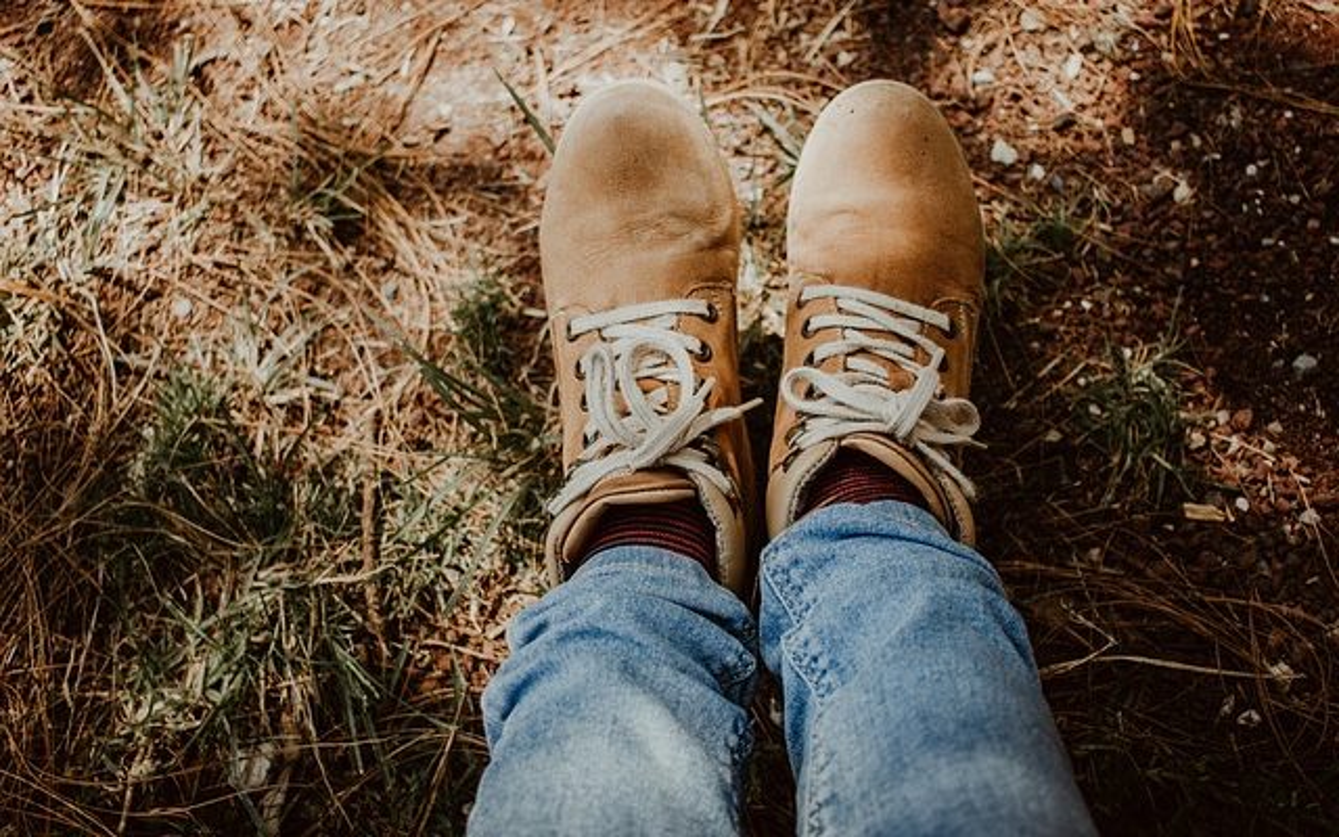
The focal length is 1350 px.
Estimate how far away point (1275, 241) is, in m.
0.683
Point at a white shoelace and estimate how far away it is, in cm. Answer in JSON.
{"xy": [639, 409], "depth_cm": 64.2}
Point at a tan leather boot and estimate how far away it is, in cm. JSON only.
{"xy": [645, 321], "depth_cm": 69.2}
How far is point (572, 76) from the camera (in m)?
0.736
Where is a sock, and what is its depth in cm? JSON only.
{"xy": [660, 530], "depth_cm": 62.9}
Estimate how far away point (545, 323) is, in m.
0.726
